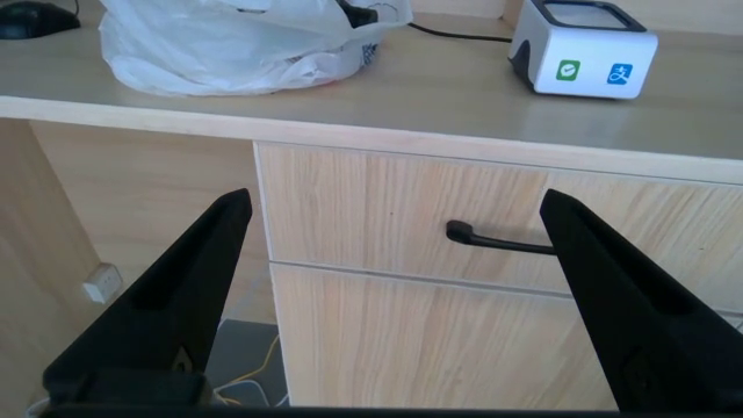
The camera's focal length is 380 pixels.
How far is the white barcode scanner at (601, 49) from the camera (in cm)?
34.0
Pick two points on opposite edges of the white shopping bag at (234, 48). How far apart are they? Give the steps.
True size ≈ 24.3 cm
Edges: (101, 48), (377, 48)
Size in the image = 377 - 101 = 276 px
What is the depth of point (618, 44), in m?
0.313
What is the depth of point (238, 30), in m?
0.276
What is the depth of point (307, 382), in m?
0.519
